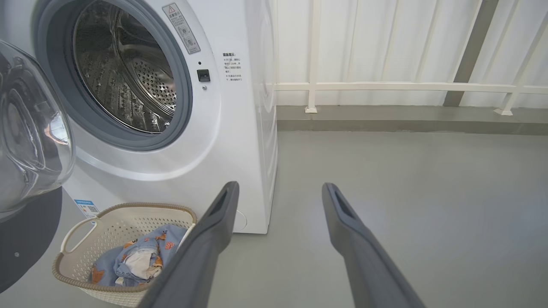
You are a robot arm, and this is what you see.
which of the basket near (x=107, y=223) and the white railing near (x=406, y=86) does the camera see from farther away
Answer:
The white railing
